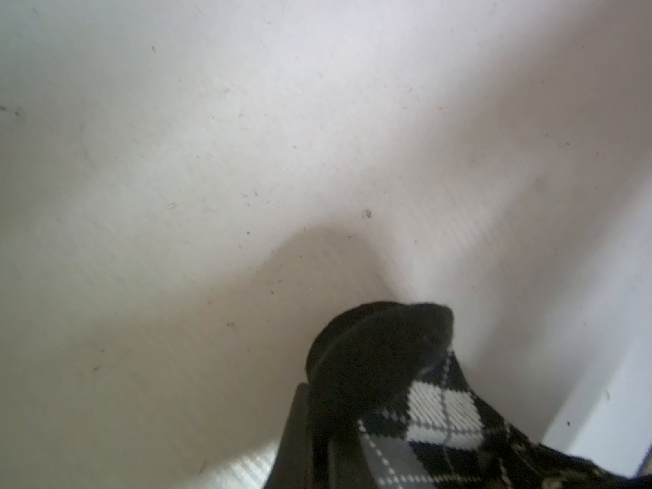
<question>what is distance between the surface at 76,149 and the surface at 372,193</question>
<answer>roughly 11.2 cm</answer>
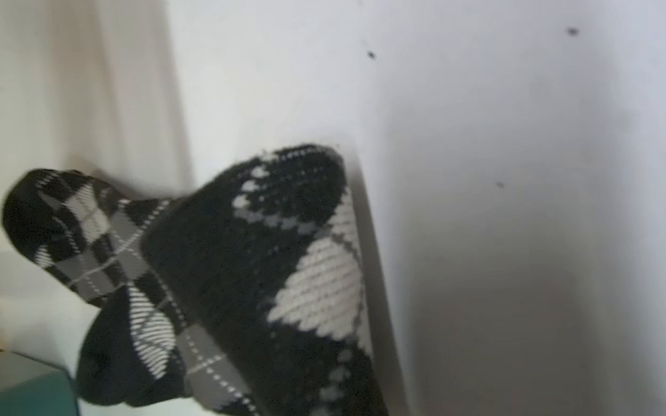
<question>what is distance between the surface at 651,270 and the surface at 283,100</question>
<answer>roughly 9.6 cm</answer>
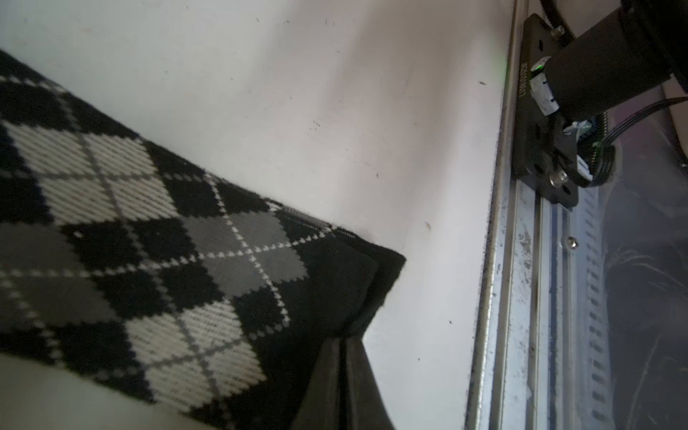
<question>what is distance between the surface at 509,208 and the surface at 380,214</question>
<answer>roughly 11.6 cm</answer>
